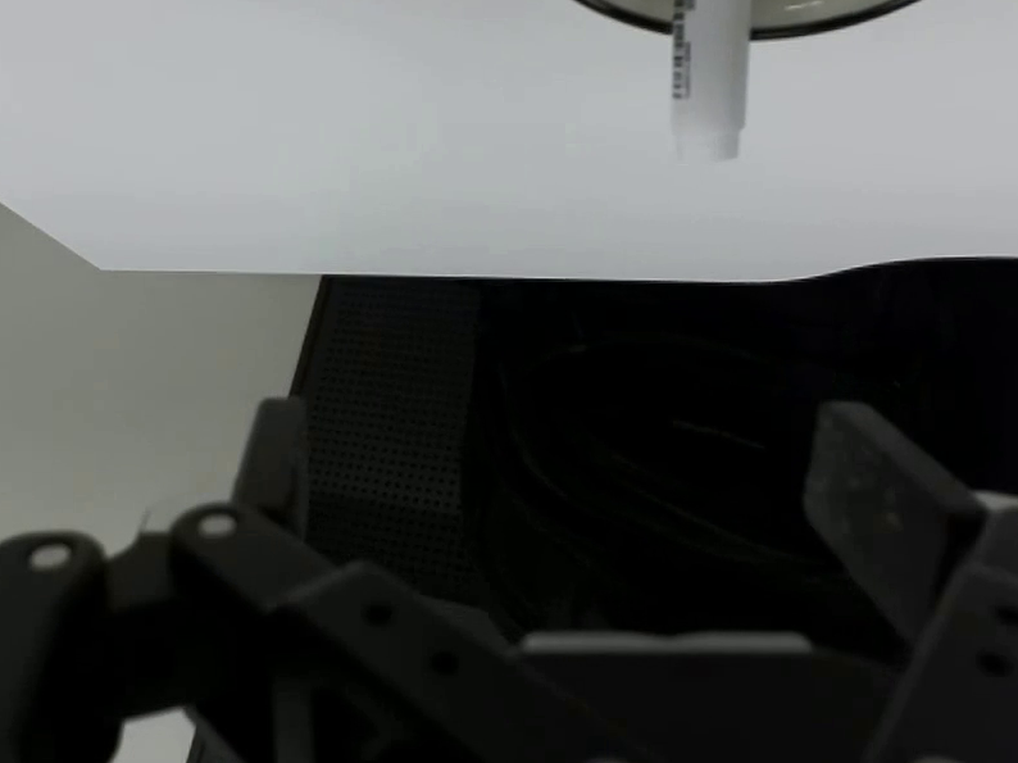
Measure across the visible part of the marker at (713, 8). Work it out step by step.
True size ≈ 1.4 cm
Endpoints: (675, 7), (751, 10)
Apparent size = √((751 - 675)² + (10 - 7)²) = 76 px
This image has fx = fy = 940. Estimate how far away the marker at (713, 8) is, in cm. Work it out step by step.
Distance from the camera = focal length · true size / apparent size = 940 · 1.4 / 76 = 17.3 cm
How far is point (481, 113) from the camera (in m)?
0.397
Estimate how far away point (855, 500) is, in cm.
14.6
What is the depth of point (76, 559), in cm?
10.7
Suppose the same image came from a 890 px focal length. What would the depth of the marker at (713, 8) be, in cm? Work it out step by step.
Distance from the camera = focal length · true size / apparent size = 890 · 1.4 / 76 = 16.4 cm
